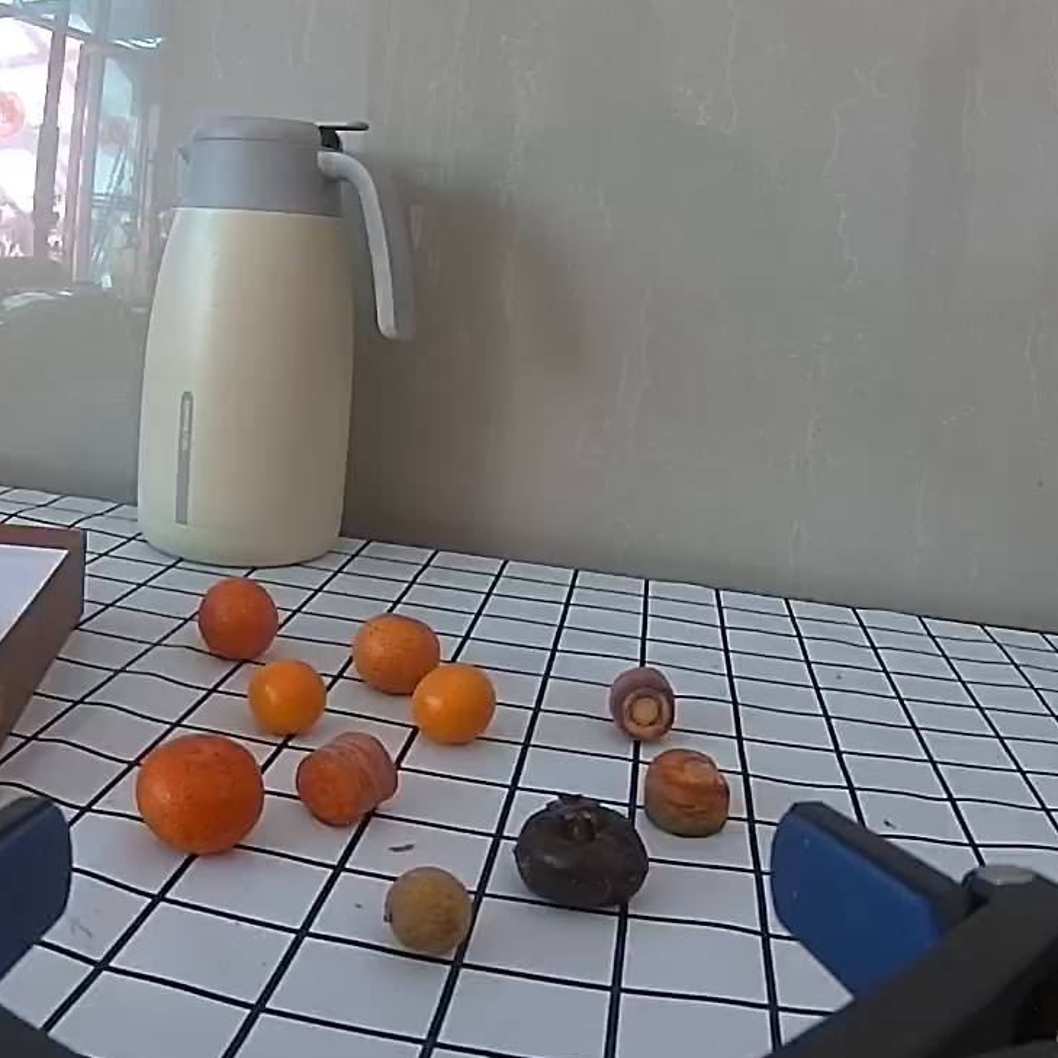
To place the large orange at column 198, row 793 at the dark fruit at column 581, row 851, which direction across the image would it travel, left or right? right
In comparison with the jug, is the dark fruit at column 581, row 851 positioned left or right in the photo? right
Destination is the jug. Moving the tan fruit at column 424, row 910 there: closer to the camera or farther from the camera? farther
